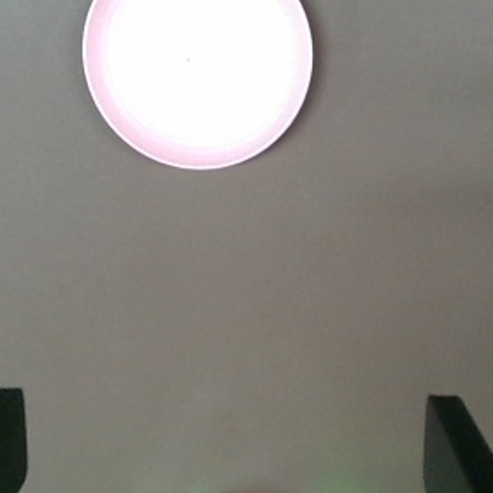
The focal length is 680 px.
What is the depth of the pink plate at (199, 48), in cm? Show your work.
Physical span ≈ 19.6 cm
Opposite edges: (93, 0), (301, 104)
Apparent span = √((301 − 93)² + (104 − 0)²) = 233 px
Depth = focal length × physical span ÷ apparent span = 680 × 19.6 ÷ 233 = 57.2 cm
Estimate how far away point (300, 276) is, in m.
0.654
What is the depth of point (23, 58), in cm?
61.4
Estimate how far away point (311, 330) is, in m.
0.668
